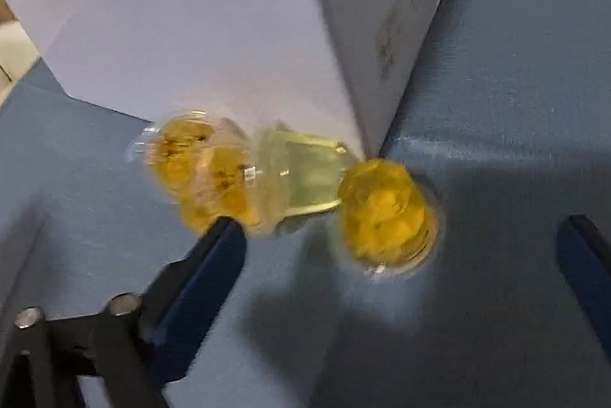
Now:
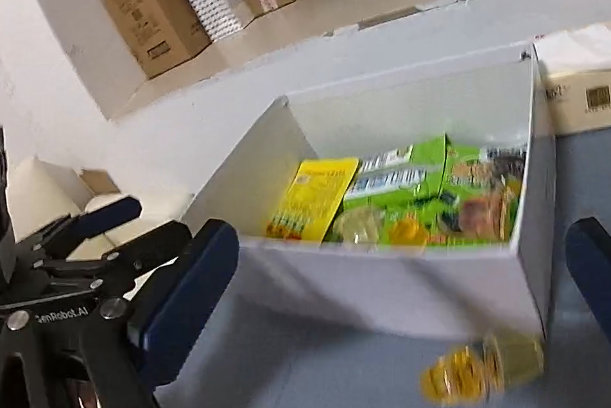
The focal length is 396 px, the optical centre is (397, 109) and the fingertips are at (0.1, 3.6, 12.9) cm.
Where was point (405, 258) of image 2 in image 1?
out of view
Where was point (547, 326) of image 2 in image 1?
[378, 150]
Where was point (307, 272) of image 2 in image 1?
out of view
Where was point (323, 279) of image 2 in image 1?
[91, 8]
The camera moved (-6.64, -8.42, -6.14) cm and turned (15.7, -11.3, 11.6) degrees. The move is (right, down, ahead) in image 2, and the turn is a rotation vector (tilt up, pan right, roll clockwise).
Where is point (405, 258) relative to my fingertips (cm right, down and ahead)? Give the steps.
Match in image 1: out of view, so can't triangulate
Estimated depth ~ 18.6 cm
Right of the camera ~ 0.4 cm
Down from the camera ~ 7.4 cm
Offset = (right, down, depth) - fingertips = (0.4, 7.4, 18.6) - (0.1, 3.6, 12.9) = (0.3, 3.8, 5.7) cm
Between the fingers? no
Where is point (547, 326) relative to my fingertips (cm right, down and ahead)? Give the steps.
Match in image 1: (378, 150)
Lens distortion: too large to triangulate
Estimated depth ~ 22.4 cm
Right of the camera ~ 10.1 cm
Down from the camera ~ 14.6 cm
Offset = (right, down, depth) - fingertips = (10.1, 14.6, 22.4) - (0.1, 3.6, 12.9) = (10.0, 11.0, 9.5) cm
Between the fingers? no
